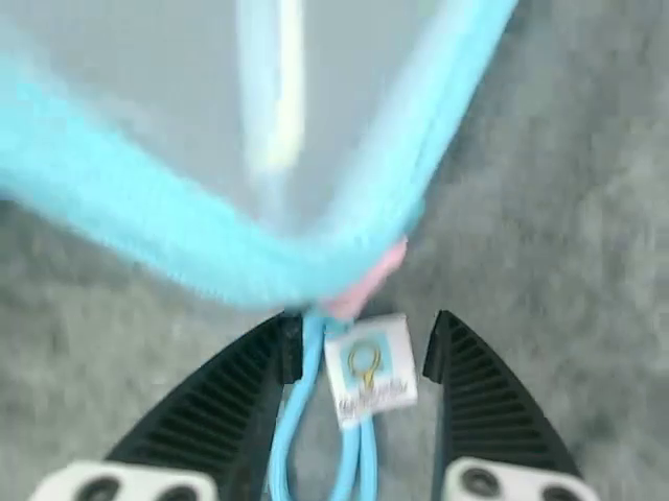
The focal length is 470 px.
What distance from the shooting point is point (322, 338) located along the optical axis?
6.04 inches

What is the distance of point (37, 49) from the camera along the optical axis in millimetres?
130

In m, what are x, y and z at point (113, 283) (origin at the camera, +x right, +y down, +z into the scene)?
(-0.071, 0.010, 0.145)

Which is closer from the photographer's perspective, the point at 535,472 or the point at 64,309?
the point at 535,472

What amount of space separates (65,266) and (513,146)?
0.143 metres

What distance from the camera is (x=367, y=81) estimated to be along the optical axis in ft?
0.477

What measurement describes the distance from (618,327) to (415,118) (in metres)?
0.100

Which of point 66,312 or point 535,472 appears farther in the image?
point 66,312

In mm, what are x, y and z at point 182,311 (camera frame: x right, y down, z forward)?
(-51, 19, 148)

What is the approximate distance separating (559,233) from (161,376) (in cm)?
13.7

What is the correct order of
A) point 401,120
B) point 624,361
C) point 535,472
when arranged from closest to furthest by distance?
point 535,472 → point 401,120 → point 624,361

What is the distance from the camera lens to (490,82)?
0.478ft

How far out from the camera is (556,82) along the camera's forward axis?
14.7cm

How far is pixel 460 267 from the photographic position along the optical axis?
15.4cm

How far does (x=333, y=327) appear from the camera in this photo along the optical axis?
6.02 inches

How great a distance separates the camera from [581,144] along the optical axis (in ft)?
0.496

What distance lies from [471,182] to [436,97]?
2.9 centimetres
